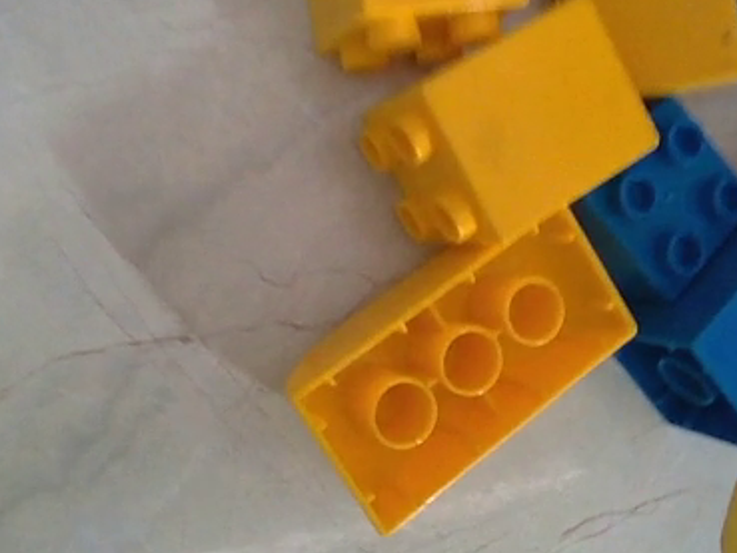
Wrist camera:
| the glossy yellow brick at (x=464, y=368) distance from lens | 15.1 cm |
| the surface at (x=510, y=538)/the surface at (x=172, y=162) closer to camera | The surface at (x=172, y=162) |
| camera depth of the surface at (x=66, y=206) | 14.3 cm |
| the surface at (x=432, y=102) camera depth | 13.3 cm |
